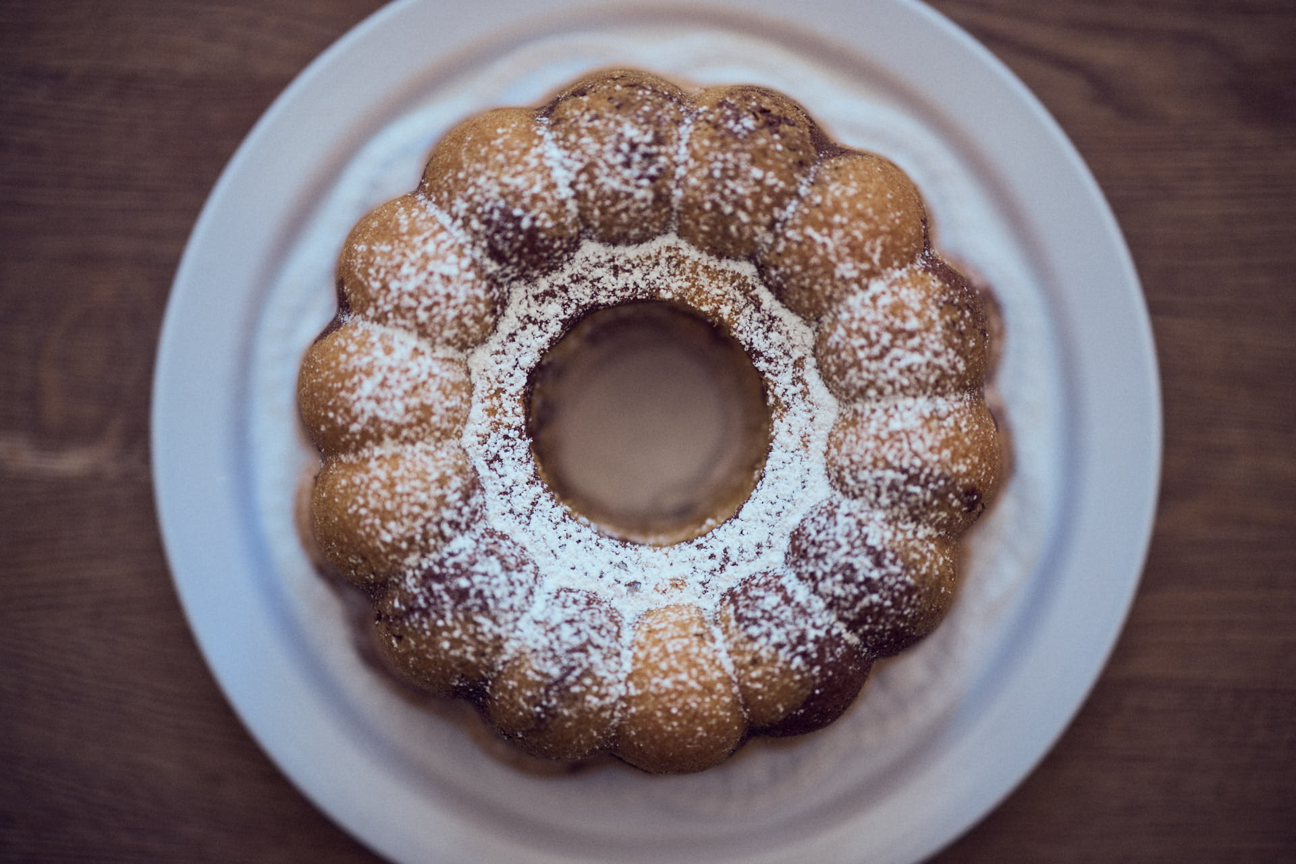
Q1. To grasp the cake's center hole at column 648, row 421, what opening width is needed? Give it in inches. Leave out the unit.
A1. 3.0

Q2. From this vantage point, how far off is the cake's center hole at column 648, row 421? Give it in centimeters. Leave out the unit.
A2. 33.6

